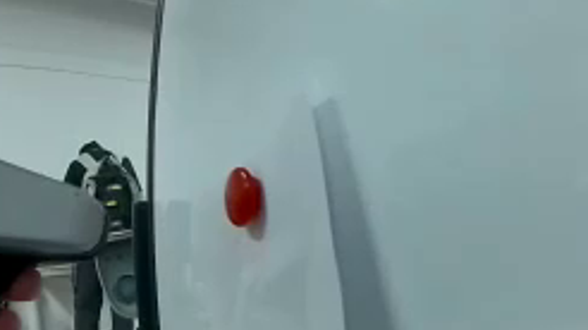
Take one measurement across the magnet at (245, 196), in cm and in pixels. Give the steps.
Physical size ~ 3.0 cm
Endpoints: (245, 168), (245, 228)
Size in the image = 228 - 168 = 60 px
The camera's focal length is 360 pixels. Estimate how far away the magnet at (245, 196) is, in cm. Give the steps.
Depth = focal length * physical size / size in the image = 360 * 3.0 / 60 = 18.0 cm
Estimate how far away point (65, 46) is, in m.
2.45
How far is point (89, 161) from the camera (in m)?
1.73
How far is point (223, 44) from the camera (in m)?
0.22
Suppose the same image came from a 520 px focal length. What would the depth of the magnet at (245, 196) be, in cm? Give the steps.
Depth = focal length * physical size / size in the image = 520 * 3.0 / 60 = 26.0 cm
